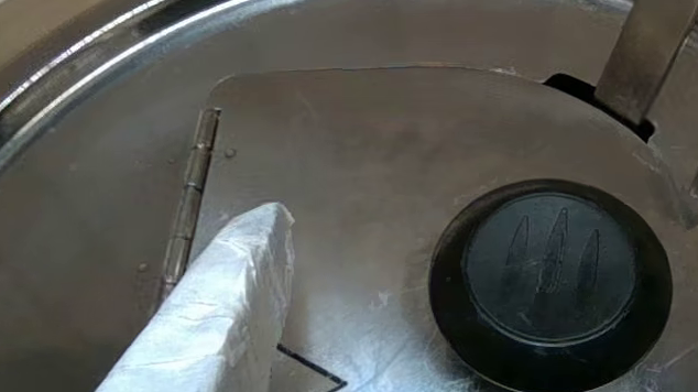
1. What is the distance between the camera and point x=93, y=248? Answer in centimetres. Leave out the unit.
17.2
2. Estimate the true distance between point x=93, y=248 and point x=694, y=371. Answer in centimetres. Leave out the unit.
13.2
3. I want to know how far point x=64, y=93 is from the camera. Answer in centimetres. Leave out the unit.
19.4
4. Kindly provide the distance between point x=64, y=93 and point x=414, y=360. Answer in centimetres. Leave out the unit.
11.4
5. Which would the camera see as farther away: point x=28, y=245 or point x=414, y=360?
point x=28, y=245
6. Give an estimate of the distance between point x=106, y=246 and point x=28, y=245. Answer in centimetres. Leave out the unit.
1.8
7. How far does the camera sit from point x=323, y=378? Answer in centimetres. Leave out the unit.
14.0
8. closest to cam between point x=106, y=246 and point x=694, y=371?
point x=694, y=371
